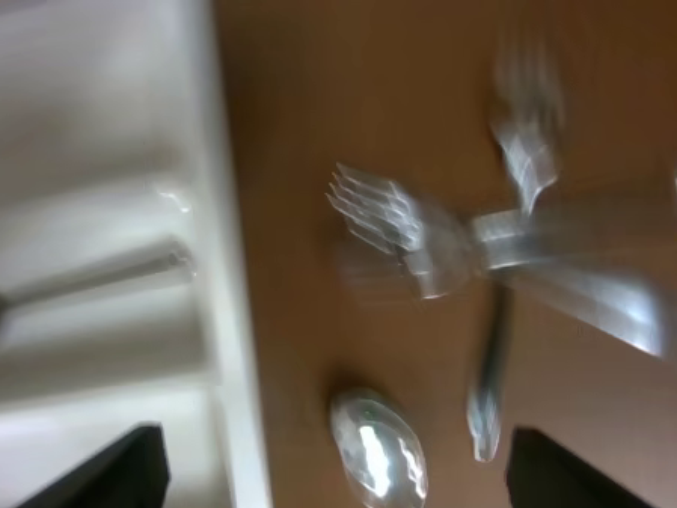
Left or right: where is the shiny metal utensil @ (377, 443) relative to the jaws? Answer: right
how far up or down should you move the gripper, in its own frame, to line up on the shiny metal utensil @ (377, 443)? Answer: down by 0.129 m
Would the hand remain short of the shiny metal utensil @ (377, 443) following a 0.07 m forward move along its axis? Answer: yes
